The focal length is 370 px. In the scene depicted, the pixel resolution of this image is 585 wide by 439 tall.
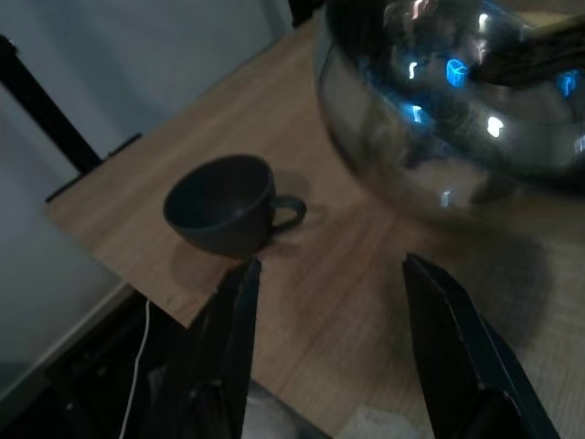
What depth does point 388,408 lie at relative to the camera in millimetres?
201

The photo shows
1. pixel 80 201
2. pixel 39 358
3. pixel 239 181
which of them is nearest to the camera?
pixel 239 181

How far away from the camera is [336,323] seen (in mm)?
246

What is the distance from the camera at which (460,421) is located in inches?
2.70

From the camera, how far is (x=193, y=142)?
0.511 metres

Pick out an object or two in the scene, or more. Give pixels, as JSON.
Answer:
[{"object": "cup", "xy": [229, 213]}, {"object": "bowl", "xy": [457, 101]}]

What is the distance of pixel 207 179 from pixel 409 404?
9.34 inches

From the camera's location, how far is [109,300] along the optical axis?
1.143 meters

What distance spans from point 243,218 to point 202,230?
0.031 meters

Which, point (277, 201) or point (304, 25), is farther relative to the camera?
point (304, 25)

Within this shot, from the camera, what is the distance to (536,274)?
0.231 metres

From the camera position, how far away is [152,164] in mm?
500

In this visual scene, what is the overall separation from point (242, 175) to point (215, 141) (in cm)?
18.4

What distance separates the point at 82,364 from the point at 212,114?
80.9 cm

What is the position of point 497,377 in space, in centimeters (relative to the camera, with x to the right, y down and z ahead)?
(3.5, 2.8, 6.5)

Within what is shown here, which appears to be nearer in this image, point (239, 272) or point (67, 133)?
point (239, 272)

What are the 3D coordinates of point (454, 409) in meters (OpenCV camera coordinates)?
(0.030, 0.037, 0.071)

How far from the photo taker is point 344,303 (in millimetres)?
255
